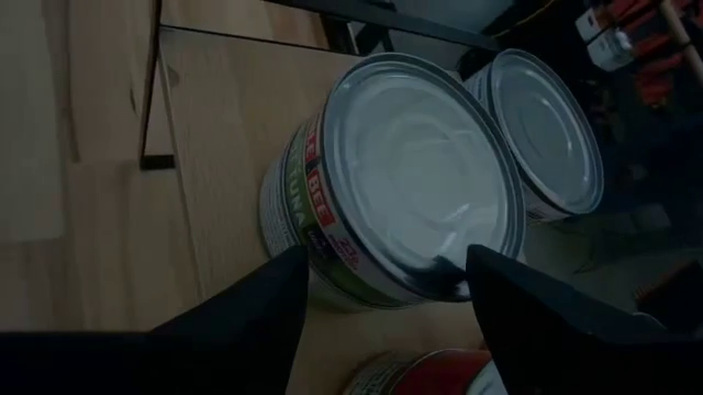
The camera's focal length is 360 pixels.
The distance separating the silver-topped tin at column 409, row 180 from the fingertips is 0.026 meters.
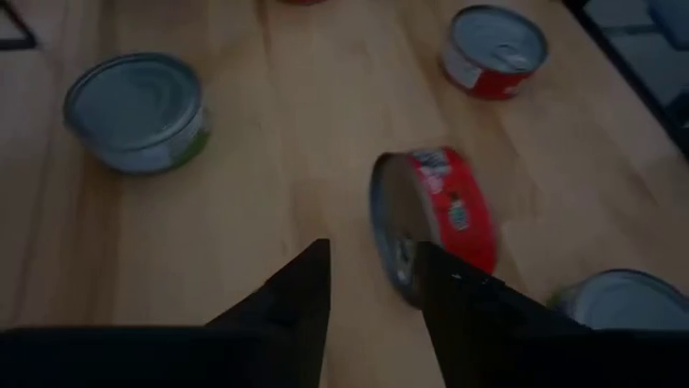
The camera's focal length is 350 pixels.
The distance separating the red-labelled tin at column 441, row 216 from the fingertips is 0.054 meters.
